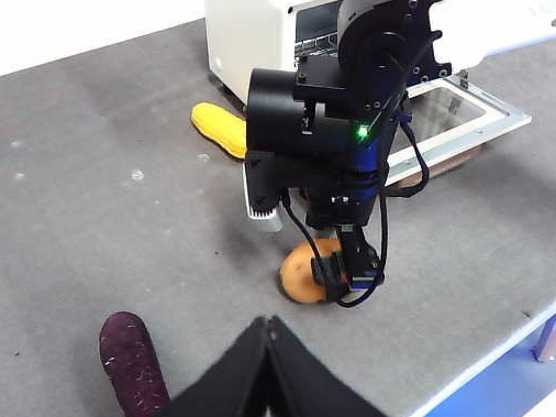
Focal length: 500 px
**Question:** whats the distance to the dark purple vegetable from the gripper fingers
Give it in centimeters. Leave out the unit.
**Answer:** 33.2

